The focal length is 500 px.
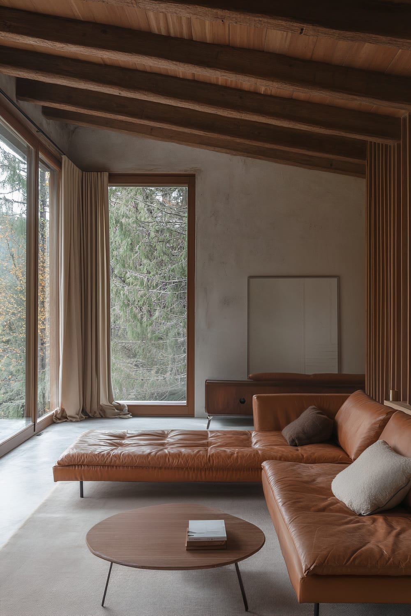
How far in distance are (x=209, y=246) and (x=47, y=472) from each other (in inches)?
147

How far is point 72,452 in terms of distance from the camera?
11.7ft

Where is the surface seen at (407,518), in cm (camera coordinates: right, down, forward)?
(94, 98, 233)

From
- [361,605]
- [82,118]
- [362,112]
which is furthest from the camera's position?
[82,118]

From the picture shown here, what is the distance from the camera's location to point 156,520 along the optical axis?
249cm

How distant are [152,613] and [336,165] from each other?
205 inches

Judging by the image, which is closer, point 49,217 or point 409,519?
point 409,519

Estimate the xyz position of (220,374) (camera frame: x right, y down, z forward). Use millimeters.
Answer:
(208, 901, 6793)

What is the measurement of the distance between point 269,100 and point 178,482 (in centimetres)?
341

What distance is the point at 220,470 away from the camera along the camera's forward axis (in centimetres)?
347

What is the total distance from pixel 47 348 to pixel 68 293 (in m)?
0.74

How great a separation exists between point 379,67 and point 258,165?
3.11 metres

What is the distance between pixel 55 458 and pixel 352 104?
413cm

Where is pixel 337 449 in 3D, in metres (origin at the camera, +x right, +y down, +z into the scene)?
(0.93, 1.00, 3.55)

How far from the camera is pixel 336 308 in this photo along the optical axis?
6.76 metres

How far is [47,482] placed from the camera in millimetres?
3914

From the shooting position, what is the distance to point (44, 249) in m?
5.95

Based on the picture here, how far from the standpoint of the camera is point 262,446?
12.0 ft

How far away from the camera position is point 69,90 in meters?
5.25

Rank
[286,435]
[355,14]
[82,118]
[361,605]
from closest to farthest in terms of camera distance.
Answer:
[361,605] < [355,14] < [286,435] < [82,118]

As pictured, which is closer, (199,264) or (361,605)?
(361,605)

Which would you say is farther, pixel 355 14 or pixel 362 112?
pixel 362 112

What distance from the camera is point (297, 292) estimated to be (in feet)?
22.3
